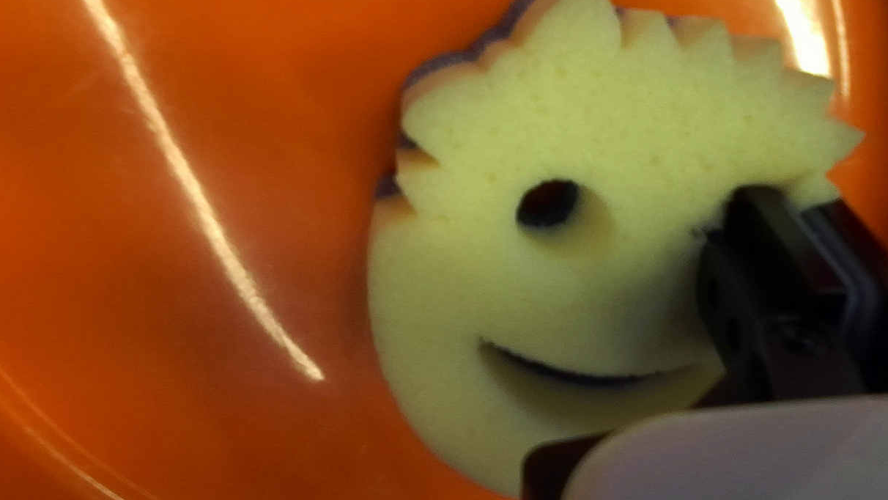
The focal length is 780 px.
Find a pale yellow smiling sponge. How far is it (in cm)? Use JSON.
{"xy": [626, 108], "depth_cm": 13.9}
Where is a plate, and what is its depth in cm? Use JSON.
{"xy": [103, 26], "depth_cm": 16.4}
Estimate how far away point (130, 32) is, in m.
0.165
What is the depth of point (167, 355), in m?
0.190
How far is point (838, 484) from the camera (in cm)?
7.0
